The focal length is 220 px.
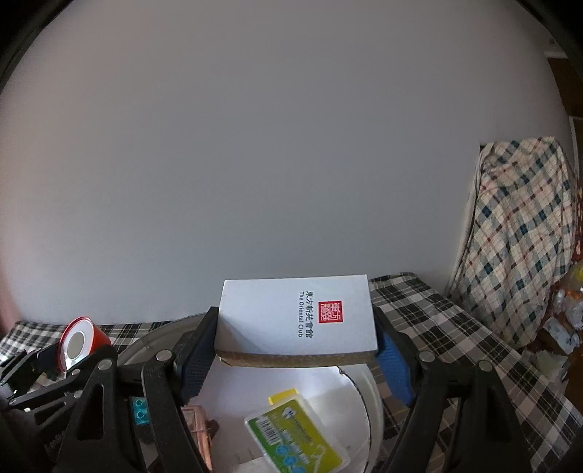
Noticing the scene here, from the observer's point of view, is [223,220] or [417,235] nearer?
[223,220]

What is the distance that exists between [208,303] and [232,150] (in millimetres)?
249

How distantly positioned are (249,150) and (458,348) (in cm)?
40.2

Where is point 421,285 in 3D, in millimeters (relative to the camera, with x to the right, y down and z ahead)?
(251, 67, 384)

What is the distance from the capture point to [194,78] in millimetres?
232

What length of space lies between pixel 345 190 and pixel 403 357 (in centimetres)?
30.8

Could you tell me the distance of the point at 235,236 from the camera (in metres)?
0.33

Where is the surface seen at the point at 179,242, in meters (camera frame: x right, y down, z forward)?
(-0.175, -0.012, 0.313)

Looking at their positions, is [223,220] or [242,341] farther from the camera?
[223,220]

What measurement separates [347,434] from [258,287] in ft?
0.54

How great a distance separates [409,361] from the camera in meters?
0.07

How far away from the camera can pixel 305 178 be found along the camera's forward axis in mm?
323

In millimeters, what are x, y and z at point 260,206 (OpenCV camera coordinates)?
(-49, -65, 324)

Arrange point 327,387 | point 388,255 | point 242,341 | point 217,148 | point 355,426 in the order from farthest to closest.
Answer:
point 388,255
point 217,148
point 327,387
point 355,426
point 242,341

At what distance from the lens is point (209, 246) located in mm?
326

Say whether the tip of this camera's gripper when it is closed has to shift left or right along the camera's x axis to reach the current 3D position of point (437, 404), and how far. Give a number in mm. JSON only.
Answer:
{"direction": "right", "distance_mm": 43}

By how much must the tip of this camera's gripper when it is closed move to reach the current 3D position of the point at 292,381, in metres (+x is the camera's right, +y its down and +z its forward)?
(-0.002, 0.109, 0.089)

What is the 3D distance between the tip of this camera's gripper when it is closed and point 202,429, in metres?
0.14

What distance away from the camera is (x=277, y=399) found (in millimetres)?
169

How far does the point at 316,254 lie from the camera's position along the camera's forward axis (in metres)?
0.37

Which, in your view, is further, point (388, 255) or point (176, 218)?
point (388, 255)

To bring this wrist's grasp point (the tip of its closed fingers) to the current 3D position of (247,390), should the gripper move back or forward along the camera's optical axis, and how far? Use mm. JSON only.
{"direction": "forward", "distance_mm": 80}

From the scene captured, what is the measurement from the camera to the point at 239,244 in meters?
0.34

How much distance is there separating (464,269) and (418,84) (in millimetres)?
436

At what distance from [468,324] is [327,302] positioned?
0.31 metres

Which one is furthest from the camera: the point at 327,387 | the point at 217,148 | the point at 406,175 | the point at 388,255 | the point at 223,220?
the point at 388,255

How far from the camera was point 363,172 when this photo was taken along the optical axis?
0.34 m
